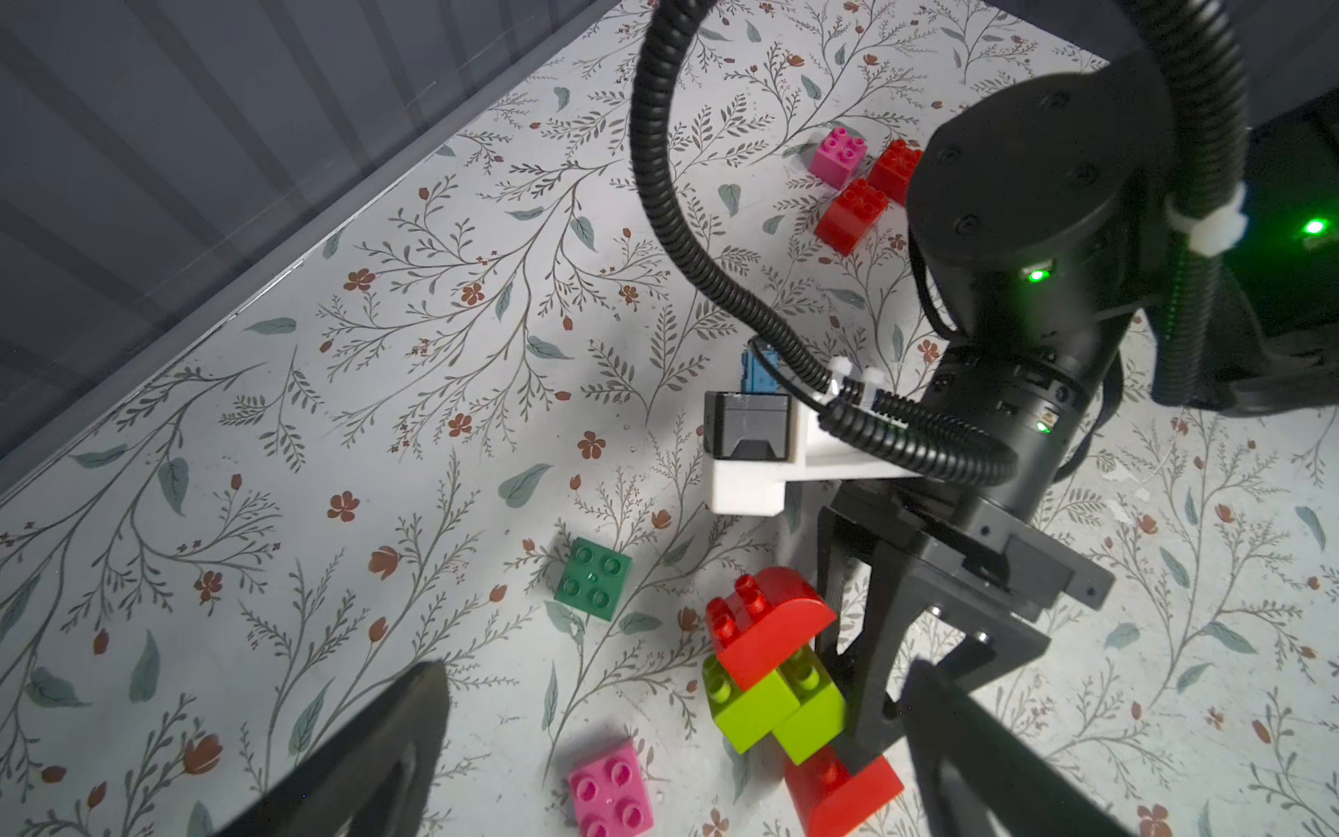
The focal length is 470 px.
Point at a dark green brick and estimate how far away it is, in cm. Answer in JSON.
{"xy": [593, 577], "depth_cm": 24.3}
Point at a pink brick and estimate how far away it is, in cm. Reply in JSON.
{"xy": [611, 794], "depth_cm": 21.2}
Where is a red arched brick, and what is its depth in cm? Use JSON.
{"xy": [775, 630], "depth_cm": 18.7}
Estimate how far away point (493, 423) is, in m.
0.290
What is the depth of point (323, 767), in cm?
6.6
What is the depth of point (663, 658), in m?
0.250
